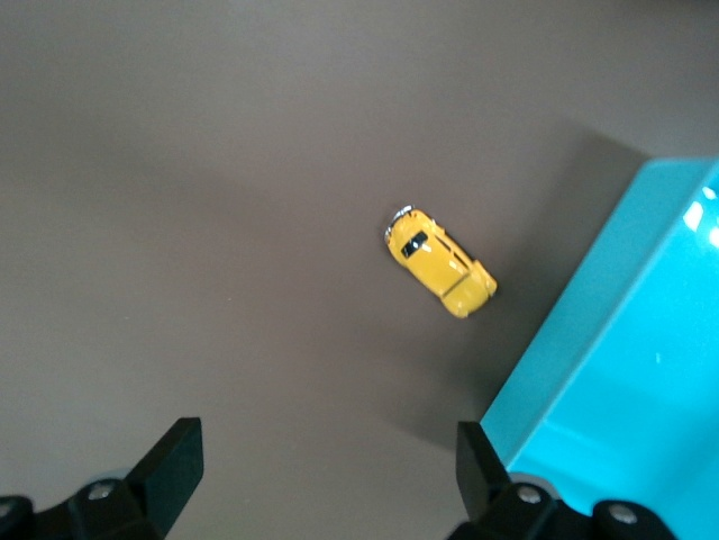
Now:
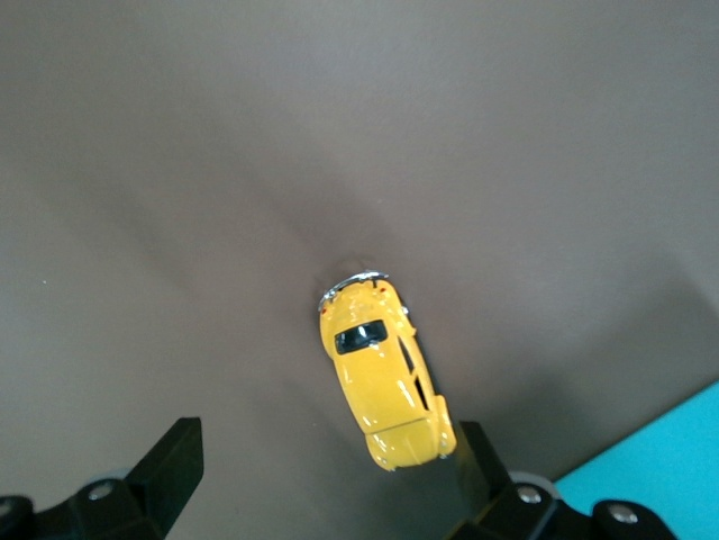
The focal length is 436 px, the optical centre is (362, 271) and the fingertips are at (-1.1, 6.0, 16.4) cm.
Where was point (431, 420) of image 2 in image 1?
[475, 275]
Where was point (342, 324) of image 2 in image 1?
[401, 243]
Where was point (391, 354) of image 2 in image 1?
[435, 247]
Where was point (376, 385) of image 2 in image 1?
[435, 268]
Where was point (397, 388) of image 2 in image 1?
[448, 265]
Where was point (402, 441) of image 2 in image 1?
[465, 294]
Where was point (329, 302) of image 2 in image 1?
[389, 235]
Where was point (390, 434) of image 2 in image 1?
[455, 293]
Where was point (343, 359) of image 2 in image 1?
[410, 261]
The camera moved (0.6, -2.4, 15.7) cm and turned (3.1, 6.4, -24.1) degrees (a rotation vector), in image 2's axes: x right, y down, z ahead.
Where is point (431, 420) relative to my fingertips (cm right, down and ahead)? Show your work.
In image 1: (475, 275)
Lens distortion: small
With the camera's turn undone = (475, 275) rotated by (-3.1, -6.4, 24.1) degrees = (410, 333)
Disparity in y = 333 - 420 = -87 px
Pixels from centre = 333 - 271 = 62 px
Depth = (focal length · move down - pixels from centre · move ahead) / disparity = (436 · (-2.4) - 62 · 15.7) / (-87) = (-1046.4 - 973.4) / (-87) = -2019.8 / (-87) = 23.2 cm
Right of the camera = (x - centre x) · depth / focal length = (431 - 362) · 23.2 / 436 = 3.7 cm
Down from the camera = (y - centre y) · depth / focal length = (420 - 271) · 23.2 / 436 = 7.9 cm
From the fingertips = (right, down, depth) - fingertips = (3.7, 7.9, 23.2) - (-1.1, 6.0, 16.4) = (4.8, 1.9, 6.8) cm
Would the fingertips close on that exact spot? no
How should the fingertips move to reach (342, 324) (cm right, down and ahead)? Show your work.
In image 1: (401, 243)
Lens distortion: small
With the camera's turn undone = (401, 243) rotated by (-3.1, -6.4, 24.1) degrees = (357, 274)
Disparity in y = 274 - 324 = -50 px
Pixels from centre = 274 - 271 = 3 px
Depth = (focal length · move down - pixels from centre · move ahead) / disparity = (436 · (-2.4) - 3 · 15.7) / (-50) = (-1046.4 - 47.1) / (-50) = -1093.5 / (-50) = 21.9 cm
Right of the camera = (x - centre x) · depth / focal length = (342 - 362) · 21.9 / 436 = -1.0 cm
Down from the camera = (y - centre y) · depth / focal length = (324 - 271) · 21.9 / 436 = 2.7 cm
From the fingertips = (right, down, depth) - fingertips = (-1.0, 2.7, 21.9) - (-1.1, 6.0, 16.4) = (0.1, -3.3, 5.5) cm
Would the fingertips close on that exact spot? no
